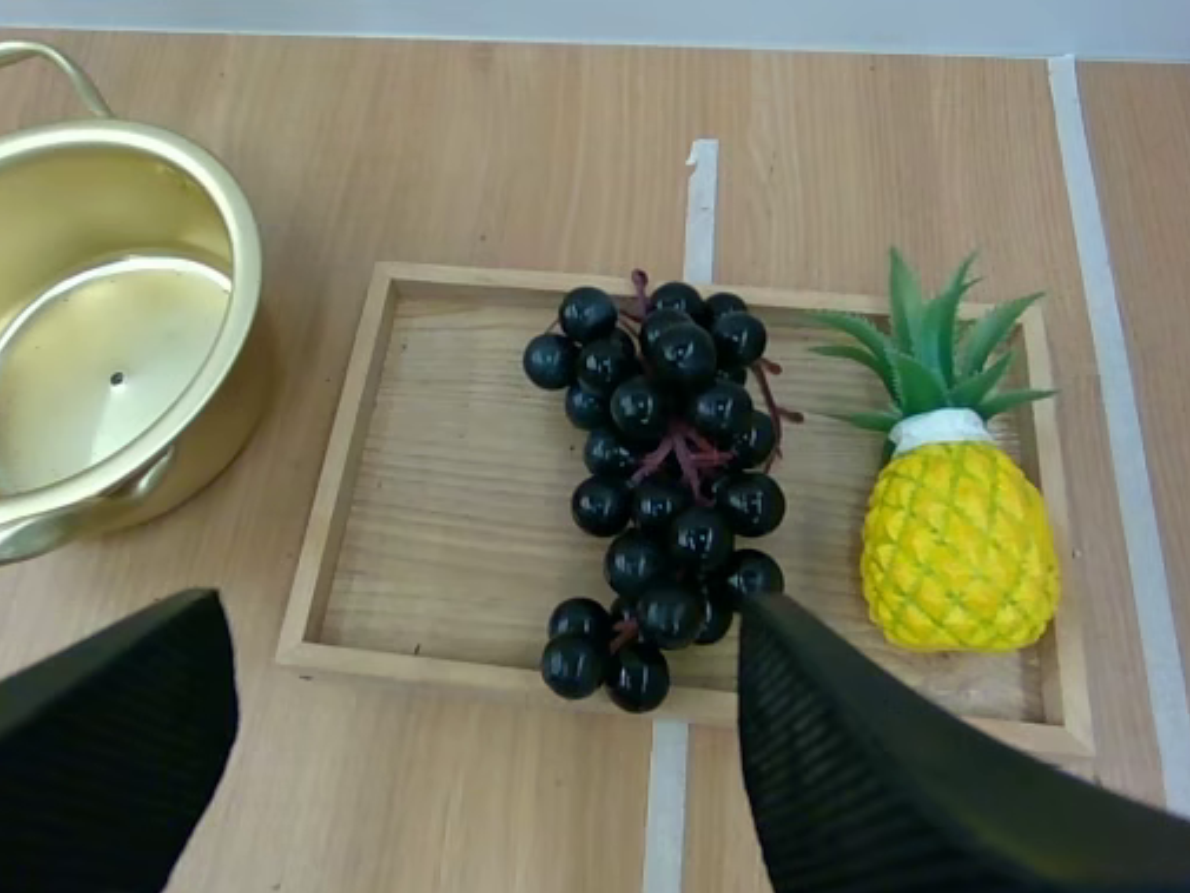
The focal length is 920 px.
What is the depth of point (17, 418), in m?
0.37
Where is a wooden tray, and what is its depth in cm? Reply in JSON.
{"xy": [444, 552], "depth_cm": 33.4}
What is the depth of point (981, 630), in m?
0.26
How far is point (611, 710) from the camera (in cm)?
30.7
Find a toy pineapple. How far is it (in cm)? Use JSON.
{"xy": [955, 561], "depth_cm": 26.6}
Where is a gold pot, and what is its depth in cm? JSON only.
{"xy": [45, 373], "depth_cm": 37.9}
